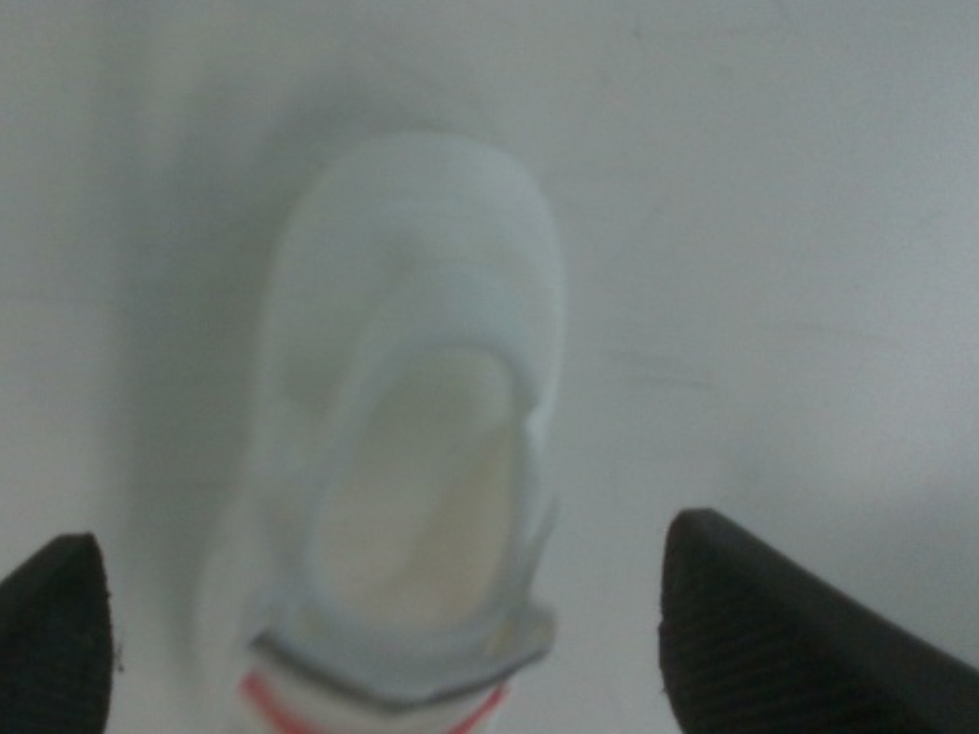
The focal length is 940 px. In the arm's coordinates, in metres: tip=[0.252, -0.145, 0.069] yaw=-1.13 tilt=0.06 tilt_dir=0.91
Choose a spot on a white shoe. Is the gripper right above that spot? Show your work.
White shoe: at (370, 618)
Spot straight below the gripper: (399, 476)
Offset right in the picture ≈ -0.005 m
Offset up in the picture ≈ -0.020 m
Picture right, in the arm's axes = (cos(yaw), sin(yaw)) = (cos(-1.13), sin(-1.13)) = (0.427, -0.904)
Picture up, in the arm's axes = (-sin(yaw), cos(yaw)) = (0.904, 0.427)
Move = offset right * picture right + offset up * picture up = -0.005 * (0.427, -0.904) + (-0.020) * (0.904, 0.427) = (-0.020, -0.004) m
Target = tip + move = (0.252, -0.145) + (-0.020, -0.004) = (0.232, -0.149) m
Length of the move = sqrt((-0.020)^2 + (-0.004)^2) = 0.02040 m
Lined up (within 0.02 m)? 0.02040 >= 0.02, so no
